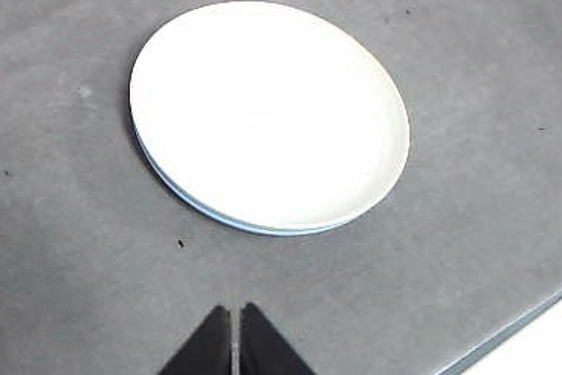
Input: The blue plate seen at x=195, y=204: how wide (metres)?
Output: Roughly 0.208 m.
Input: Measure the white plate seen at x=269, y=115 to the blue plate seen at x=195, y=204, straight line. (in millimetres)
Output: My estimate is 94 mm.
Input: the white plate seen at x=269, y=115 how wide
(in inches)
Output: That'd be about 8.2 in.
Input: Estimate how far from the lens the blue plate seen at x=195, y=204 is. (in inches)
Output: Roughly 18.3 in.
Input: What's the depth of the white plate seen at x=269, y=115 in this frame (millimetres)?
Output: The white plate seen at x=269, y=115 sits about 509 mm away.
